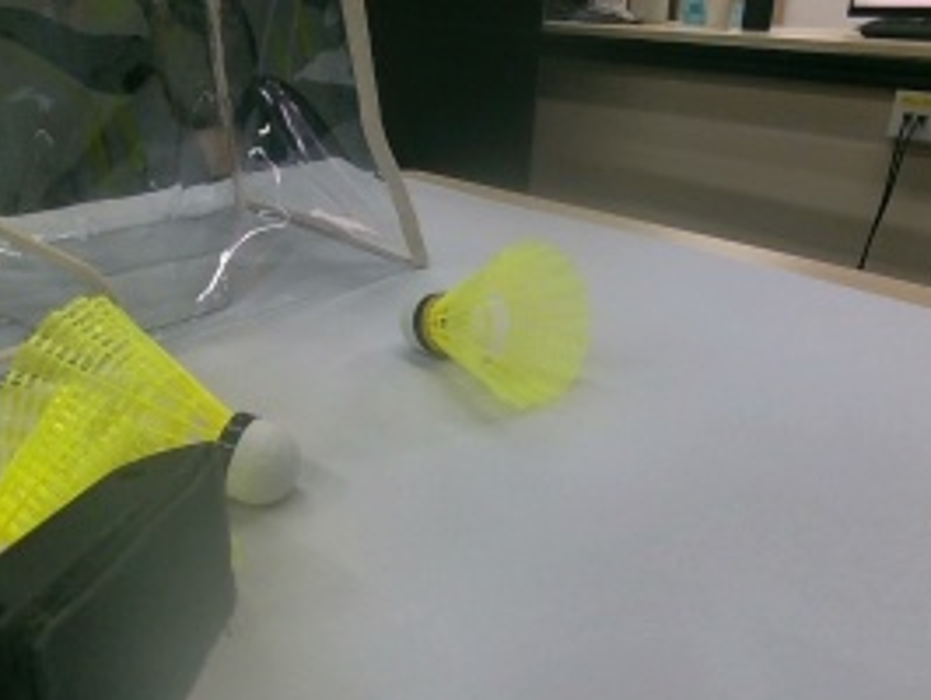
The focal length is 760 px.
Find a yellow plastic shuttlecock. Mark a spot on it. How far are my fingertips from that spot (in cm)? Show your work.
Where the fingertips would meet: pixel (577, 463), depth ≈ 11.2 cm
Yellow plastic shuttlecock: pixel (505, 323), depth ≈ 32.7 cm
Ahead = object depth - fingertip depth = 32.7 - 11.2 = 21.5 cm
Right of the fingertips ≈ -1.4 cm
Down from the fingertips ≈ -4.7 cm
Distance = sqrt(ahead^2 + right^2 + down^2) = sqrt(21.5^2 + (-1.4)^2 + (-4.7)^2) = 22.1 cm
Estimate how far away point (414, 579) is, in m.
0.214
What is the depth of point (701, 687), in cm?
18.3
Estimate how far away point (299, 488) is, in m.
0.252
